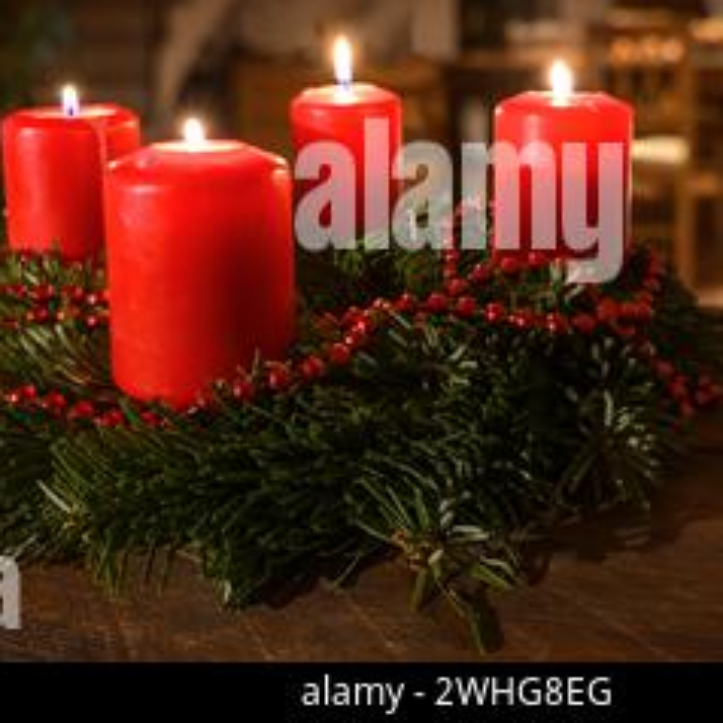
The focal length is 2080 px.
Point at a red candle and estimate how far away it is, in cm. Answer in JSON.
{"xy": [195, 265], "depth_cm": 79.0}
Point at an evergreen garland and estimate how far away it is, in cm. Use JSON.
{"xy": [284, 442], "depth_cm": 78.1}
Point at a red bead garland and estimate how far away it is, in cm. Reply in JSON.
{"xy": [332, 335], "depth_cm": 81.6}
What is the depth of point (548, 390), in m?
0.80
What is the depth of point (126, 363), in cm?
80.3
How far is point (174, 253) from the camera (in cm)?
78.9
